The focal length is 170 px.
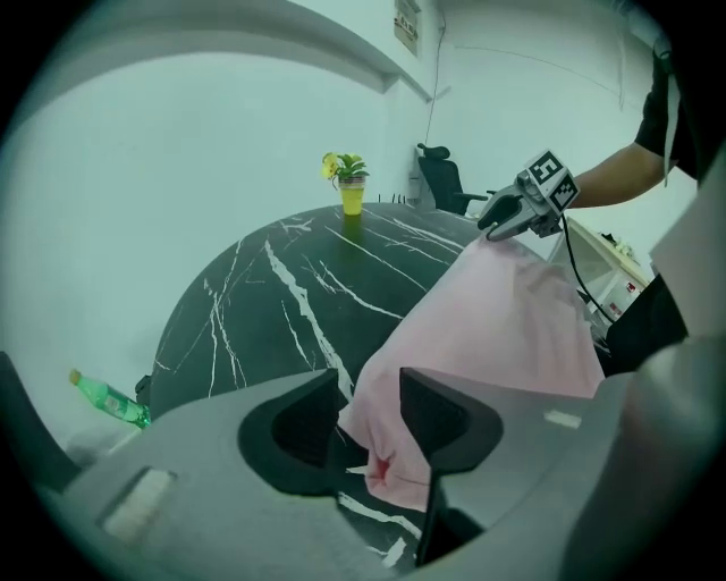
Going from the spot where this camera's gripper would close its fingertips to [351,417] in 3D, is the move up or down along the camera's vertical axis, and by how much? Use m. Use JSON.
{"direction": "down", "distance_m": 0.059}

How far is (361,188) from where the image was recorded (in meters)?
0.410

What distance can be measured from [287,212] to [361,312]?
0.703 m

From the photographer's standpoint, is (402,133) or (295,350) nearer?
(295,350)

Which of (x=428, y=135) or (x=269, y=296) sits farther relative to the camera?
(x=428, y=135)

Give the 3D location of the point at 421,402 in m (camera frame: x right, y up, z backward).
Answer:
(0.026, -0.054, -0.069)

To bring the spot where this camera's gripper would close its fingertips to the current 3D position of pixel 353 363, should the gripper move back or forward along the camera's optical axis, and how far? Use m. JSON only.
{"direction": "forward", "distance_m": 0.045}

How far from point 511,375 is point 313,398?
168 mm

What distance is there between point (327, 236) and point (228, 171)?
48.0 centimetres

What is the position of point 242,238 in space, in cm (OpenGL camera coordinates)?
(-30.0, 11.4, -35.5)

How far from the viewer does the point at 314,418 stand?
0.065m

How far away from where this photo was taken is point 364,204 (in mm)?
533

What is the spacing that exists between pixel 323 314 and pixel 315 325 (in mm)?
17

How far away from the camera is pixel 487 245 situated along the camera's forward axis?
28.2 centimetres

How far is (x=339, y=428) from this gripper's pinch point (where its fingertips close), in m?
0.078

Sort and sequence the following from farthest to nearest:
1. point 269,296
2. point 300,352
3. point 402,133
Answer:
point 402,133
point 269,296
point 300,352

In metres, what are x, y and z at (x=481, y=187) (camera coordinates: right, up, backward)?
(1.116, 0.951, -1.339)

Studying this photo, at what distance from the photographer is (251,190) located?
1.714 feet

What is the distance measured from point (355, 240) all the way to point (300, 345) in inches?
9.42

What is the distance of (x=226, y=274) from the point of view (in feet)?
0.832

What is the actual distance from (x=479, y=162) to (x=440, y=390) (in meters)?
1.947

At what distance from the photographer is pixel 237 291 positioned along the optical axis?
8.78 inches

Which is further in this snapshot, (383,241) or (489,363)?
(383,241)

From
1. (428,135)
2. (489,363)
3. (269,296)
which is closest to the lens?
(489,363)

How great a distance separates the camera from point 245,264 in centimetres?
27.3

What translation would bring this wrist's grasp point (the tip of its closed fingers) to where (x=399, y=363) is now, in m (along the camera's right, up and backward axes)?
(0.018, -0.008, -0.016)

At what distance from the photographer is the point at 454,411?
0.050 m
